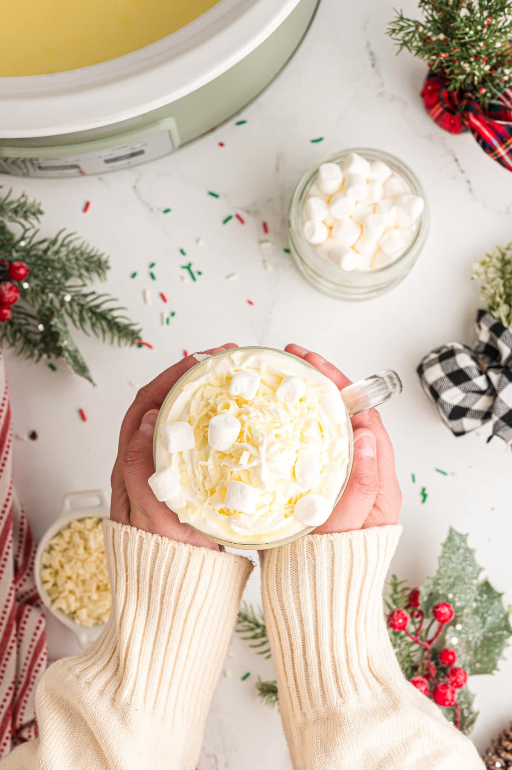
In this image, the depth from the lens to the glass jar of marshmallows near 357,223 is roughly 596 mm.
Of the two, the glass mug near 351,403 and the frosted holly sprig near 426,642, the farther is the frosted holly sprig.
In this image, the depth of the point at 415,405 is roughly 637 mm.
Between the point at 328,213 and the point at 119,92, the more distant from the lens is the point at 328,213.
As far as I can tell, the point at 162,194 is 646 mm from the camera.
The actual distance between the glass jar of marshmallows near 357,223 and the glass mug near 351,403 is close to 155 mm.
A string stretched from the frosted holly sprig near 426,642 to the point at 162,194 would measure 332 mm.
